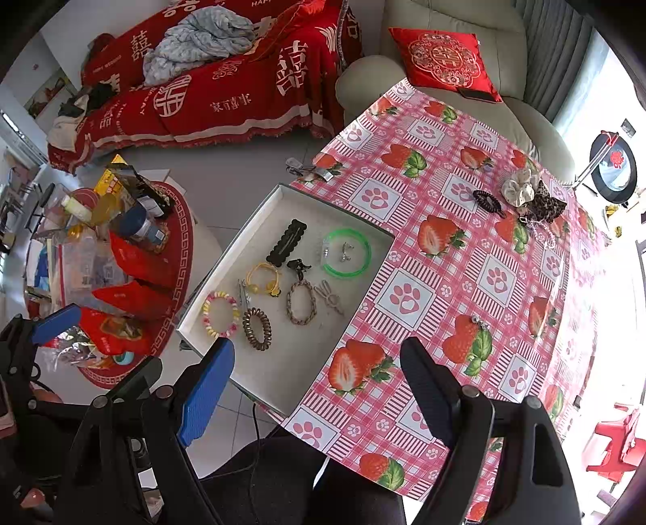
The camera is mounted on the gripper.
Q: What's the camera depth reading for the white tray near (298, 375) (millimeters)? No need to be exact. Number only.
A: 321
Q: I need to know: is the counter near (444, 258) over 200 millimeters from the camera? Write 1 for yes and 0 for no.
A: 1
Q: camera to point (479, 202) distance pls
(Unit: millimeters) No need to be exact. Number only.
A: 378
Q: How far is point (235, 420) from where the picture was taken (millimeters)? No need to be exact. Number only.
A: 805
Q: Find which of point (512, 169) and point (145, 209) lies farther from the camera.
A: point (145, 209)
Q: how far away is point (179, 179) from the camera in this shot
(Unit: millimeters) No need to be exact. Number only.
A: 1181
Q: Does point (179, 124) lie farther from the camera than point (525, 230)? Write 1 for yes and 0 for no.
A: 1
